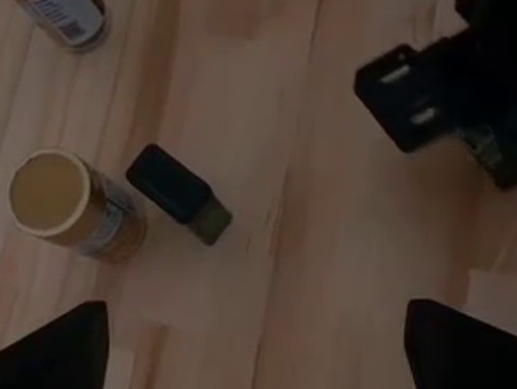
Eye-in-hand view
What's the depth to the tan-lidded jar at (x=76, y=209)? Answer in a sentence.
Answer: The tan-lidded jar at (x=76, y=209) lies at roughly 34 centimetres from the camera.
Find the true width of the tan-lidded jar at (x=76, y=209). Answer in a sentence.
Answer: The width across the tan-lidded jar at (x=76, y=209) works out to 5 centimetres.
